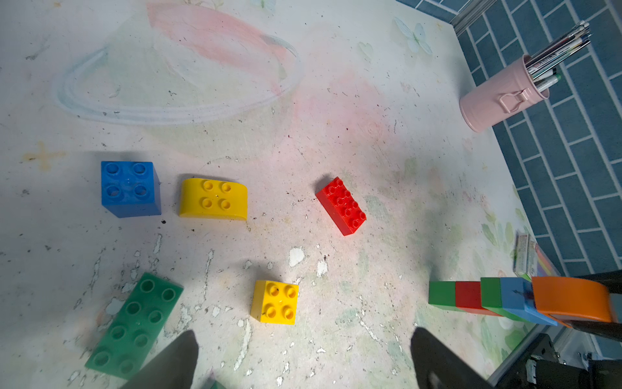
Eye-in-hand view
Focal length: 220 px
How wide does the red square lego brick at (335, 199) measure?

around 1.4 in

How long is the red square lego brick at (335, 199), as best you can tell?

around 2.4 in

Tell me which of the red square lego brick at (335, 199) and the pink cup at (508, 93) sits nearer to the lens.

the red square lego brick

